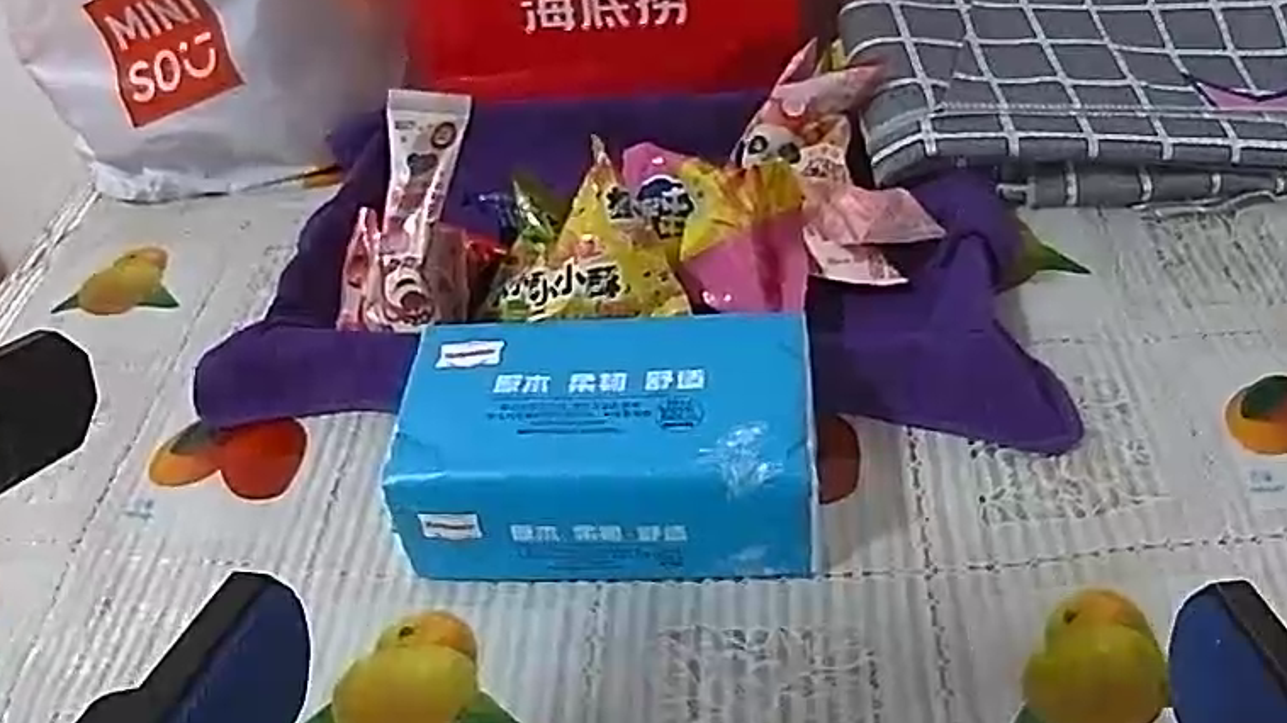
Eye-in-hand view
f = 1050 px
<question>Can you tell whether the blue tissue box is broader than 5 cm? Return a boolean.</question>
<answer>True</answer>
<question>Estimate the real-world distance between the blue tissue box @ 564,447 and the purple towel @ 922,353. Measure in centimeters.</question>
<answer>Approx. 15.3 cm.</answer>
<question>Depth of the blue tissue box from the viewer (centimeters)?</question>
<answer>Approx. 35.9 cm.</answer>
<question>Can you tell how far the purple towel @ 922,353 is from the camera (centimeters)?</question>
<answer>Approx. 42.3 cm.</answer>
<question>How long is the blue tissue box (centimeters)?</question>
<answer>Approx. 15.3 cm.</answer>
